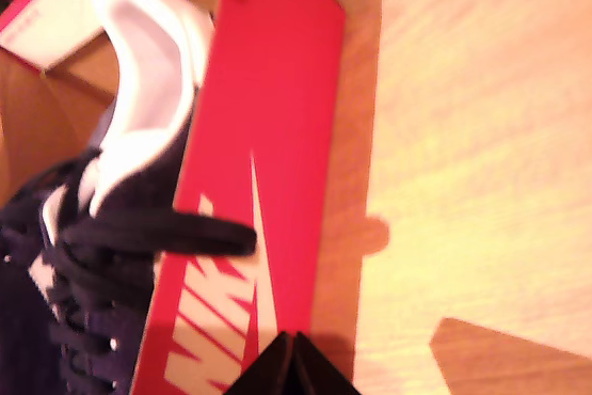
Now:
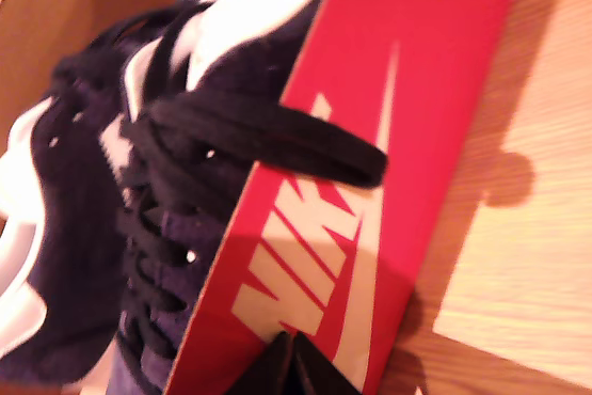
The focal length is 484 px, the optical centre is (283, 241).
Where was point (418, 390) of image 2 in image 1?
out of view
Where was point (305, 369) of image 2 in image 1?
on the gripper
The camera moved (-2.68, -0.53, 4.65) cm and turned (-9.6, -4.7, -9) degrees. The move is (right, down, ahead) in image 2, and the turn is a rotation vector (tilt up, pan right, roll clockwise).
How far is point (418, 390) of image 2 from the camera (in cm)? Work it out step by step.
Same point in image 1: out of view, so can't triangulate
Depth ~ 16.3 cm
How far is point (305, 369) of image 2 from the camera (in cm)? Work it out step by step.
Same point in image 1: it moves with the camera, so can't triangulate
Depth ~ 10.5 cm
